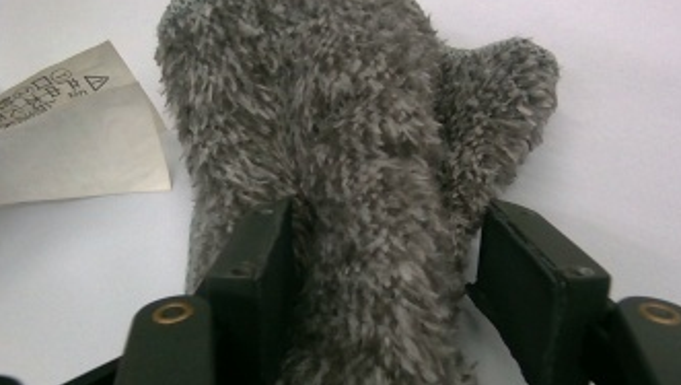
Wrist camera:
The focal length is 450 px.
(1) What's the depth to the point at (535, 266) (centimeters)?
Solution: 7.2 centimeters
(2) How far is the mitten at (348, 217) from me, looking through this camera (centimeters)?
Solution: 8.6 centimeters
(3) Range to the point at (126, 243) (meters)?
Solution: 0.134 meters
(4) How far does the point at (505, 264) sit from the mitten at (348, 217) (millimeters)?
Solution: 31 millimeters
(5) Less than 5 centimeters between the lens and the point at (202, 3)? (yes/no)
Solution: No
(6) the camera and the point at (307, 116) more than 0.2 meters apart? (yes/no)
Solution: No
